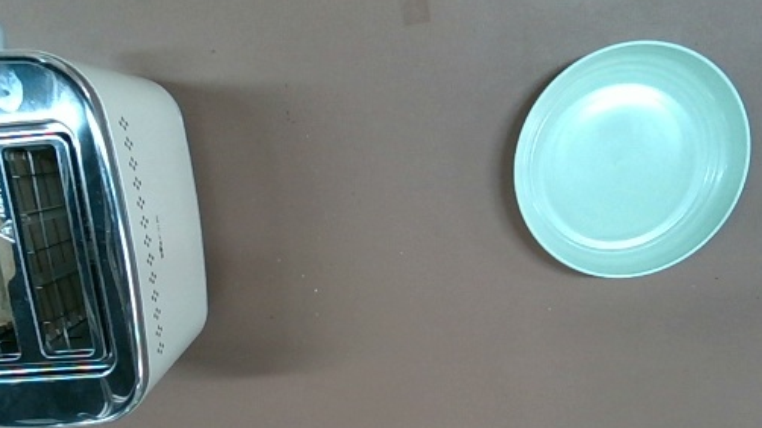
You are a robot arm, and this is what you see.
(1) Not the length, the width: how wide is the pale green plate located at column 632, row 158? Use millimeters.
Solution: 203 millimeters
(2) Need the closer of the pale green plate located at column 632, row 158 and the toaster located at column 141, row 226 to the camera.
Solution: The toaster
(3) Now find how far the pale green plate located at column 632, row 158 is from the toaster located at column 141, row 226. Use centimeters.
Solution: 41.8 centimeters
